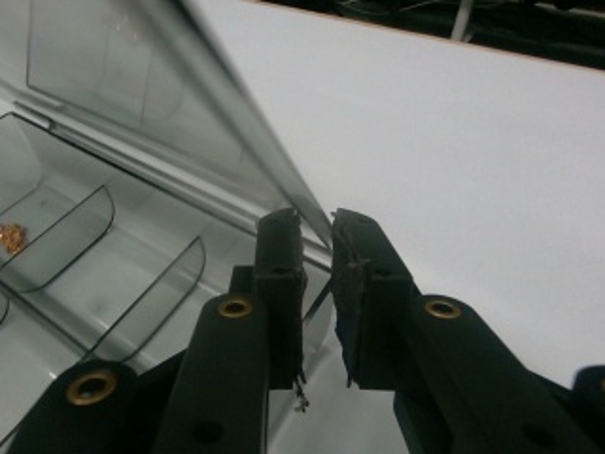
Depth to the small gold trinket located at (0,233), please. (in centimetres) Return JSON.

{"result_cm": 19.4}

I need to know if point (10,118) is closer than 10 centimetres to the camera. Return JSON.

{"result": false}

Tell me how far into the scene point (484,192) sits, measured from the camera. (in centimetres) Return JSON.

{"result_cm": 22.8}

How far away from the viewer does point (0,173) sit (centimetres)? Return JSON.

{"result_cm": 19.9}

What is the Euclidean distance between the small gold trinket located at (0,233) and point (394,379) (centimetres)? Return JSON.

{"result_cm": 20.5}

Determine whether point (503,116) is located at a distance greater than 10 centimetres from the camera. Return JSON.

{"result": true}

